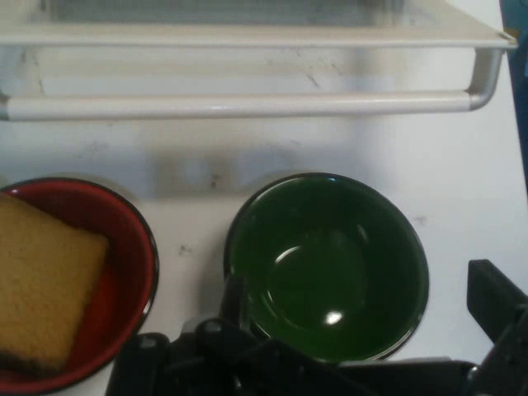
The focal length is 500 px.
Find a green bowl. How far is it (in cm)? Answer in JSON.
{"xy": [328, 266], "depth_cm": 42.5}
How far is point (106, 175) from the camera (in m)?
0.45
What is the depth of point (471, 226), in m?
0.47
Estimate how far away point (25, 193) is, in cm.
37.0
